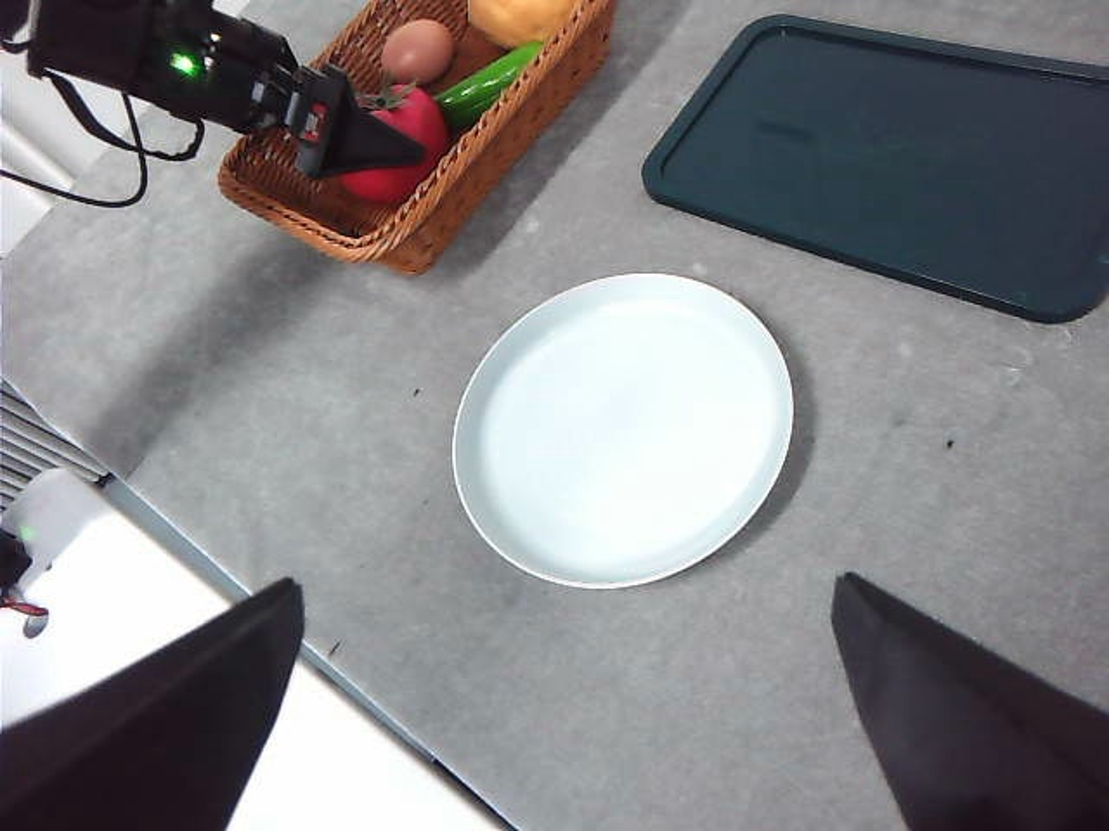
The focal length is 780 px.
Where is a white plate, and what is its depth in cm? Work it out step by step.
Position in the image: (626, 423)
Opposite edges: (466, 509), (779, 353)
Apparent size = √((779 − 466)² + (509 − 353)²) = 350 px
Physical size ≈ 18.4 cm
Distance = focal length × physical size ÷ apparent size = 780 × 18.4 ÷ 350 = 41.0 cm
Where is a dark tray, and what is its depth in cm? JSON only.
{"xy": [926, 163], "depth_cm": 44.1}
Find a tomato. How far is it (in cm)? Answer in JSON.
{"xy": [409, 111], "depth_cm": 50.0}
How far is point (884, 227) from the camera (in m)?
0.43
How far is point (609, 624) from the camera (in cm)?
38.2
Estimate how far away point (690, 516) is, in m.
0.39
